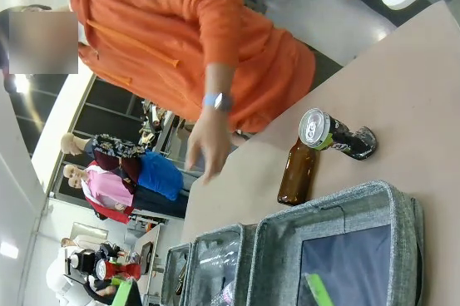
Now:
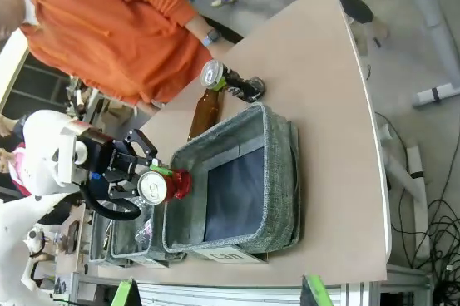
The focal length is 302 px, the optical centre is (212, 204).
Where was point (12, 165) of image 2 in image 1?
[85, 183]
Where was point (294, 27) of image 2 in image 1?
[409, 60]
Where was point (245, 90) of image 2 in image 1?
[354, 146]
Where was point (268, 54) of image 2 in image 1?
[377, 94]
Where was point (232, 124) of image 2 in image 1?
[342, 200]
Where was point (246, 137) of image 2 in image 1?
[354, 209]
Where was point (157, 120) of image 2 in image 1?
[238, 157]
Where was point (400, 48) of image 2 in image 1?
out of view
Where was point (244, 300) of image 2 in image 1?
out of view
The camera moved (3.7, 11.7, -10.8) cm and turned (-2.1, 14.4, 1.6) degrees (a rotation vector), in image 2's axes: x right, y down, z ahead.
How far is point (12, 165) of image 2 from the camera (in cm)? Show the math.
Match in image 1: (85, 183)
Lens distortion: too large to triangulate
Estimated depth: about 257.7 cm
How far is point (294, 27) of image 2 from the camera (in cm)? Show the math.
Match in image 1: (409, 60)
Lens distortion: too large to triangulate
Estimated depth: about 54.5 cm
